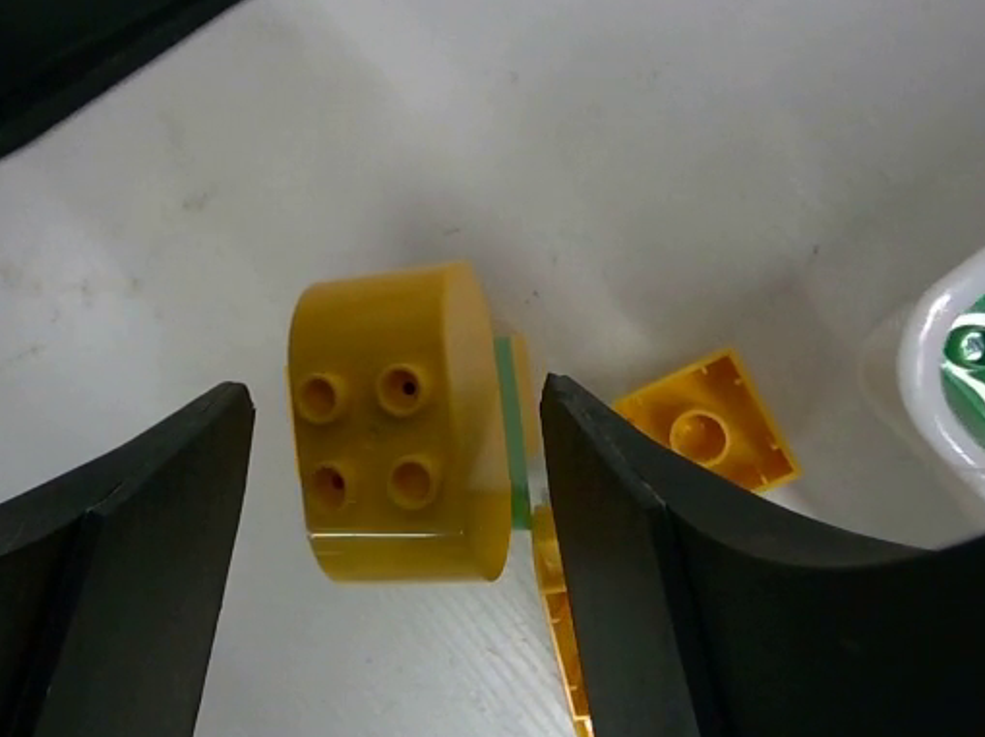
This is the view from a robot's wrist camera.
The small yellow lego @ column 703, row 411 or the rounded yellow lego @ column 393, row 385: which one is nearer the fingertips?
the rounded yellow lego
